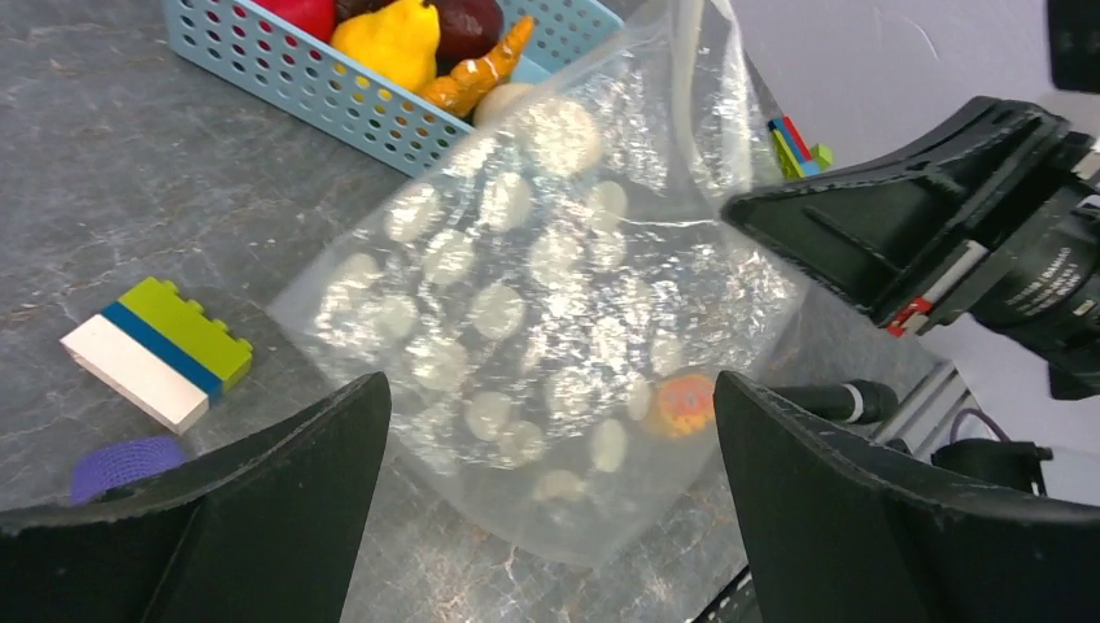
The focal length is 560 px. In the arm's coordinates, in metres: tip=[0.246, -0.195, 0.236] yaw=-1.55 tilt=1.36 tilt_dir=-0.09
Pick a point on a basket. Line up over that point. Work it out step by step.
Basket: at (227, 35)
Where the gripper would land: (372, 494)
Error right in the image ≈ -0.132 m
Error up in the image ≈ 0.251 m
Image right, in the arm's axes = (cos(yaw), sin(yaw)) = (cos(-1.55), sin(-1.55)) = (0.021, -1.000)
Image up, in the arm's axes = (-sin(yaw), cos(yaw)) = (1.000, 0.021)
Move = error right × image right + error up × image up = -0.132 × (0.021, -1.000) + 0.251 × (1.000, 0.021) = (0.248, 0.137) m
Goal = tip + move = (0.246, -0.195) + (0.248, 0.137) = (0.494, -0.058) m
Length of the move = √(0.248² + 0.137²) = 0.283 m
Already lined up (within 0.02 m)? 0.283 ≥ 0.02, so no
